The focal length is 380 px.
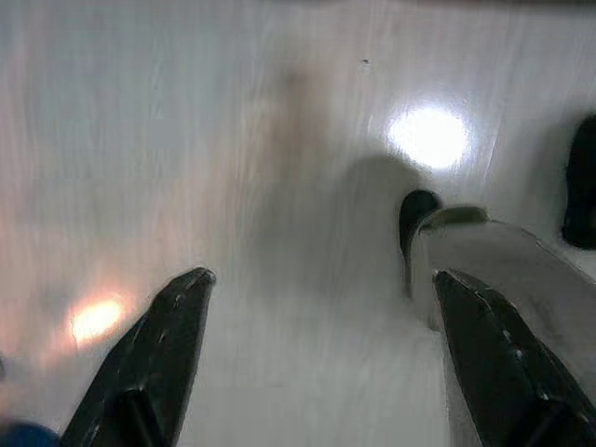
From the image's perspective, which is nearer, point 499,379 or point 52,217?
point 499,379

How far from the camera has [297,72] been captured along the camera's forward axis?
551 mm

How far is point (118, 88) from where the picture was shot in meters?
0.581

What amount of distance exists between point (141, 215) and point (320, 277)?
1.033ft

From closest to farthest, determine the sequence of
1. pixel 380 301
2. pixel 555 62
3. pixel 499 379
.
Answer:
pixel 499 379
pixel 555 62
pixel 380 301

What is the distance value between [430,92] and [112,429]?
0.568 meters

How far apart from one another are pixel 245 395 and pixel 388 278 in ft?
1.146

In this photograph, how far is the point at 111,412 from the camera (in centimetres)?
6.6

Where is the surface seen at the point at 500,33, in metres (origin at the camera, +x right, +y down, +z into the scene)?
(0.270, -0.254, 0.514)

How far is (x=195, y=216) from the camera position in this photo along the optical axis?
62.2cm

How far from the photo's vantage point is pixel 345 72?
54.5cm

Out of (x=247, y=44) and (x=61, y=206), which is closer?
(x=247, y=44)

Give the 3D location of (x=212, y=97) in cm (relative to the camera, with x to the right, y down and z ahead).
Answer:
(-13.2, -18.7, 57.1)

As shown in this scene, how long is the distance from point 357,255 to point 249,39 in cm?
36.2

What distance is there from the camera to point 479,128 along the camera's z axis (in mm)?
546

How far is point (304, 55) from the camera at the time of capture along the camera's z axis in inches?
21.41

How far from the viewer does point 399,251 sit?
0.603 metres

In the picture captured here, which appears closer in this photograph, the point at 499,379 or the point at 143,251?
the point at 499,379

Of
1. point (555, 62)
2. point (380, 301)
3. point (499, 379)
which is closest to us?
point (499, 379)

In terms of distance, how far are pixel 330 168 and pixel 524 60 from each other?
0.302 m

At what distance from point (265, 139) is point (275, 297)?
0.264 m

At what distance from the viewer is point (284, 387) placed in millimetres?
696

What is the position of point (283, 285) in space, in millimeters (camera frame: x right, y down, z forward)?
(-29, 107, 641)
